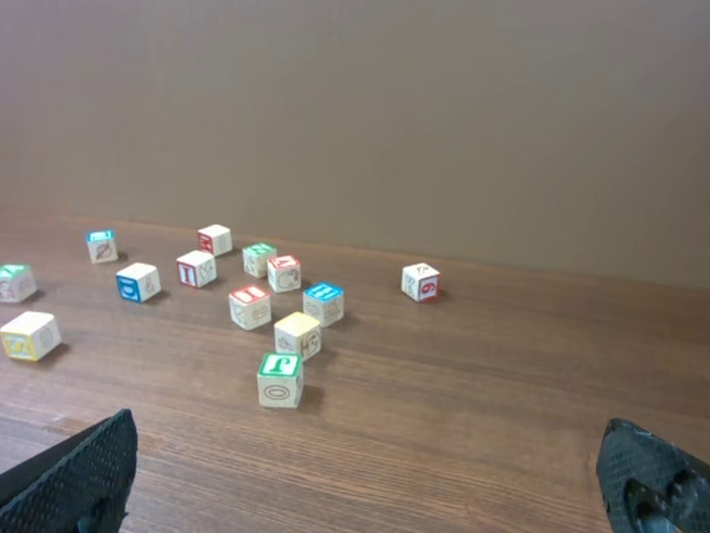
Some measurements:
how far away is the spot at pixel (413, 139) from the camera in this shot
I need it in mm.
approximately 578 millimeters
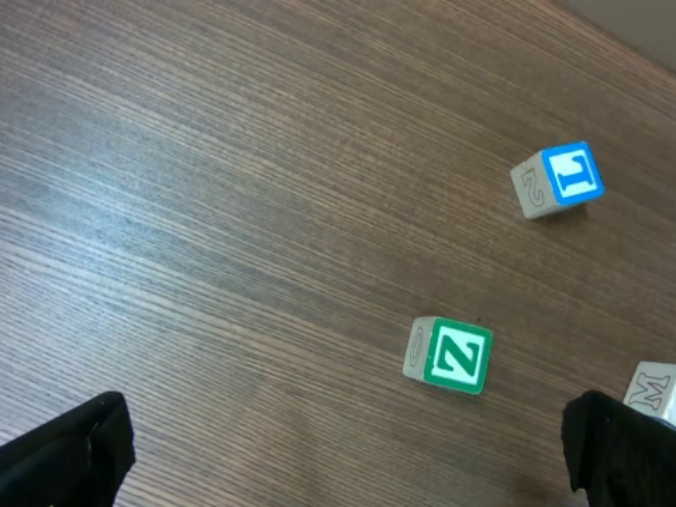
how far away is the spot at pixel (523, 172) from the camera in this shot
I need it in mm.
approximately 254 millimeters
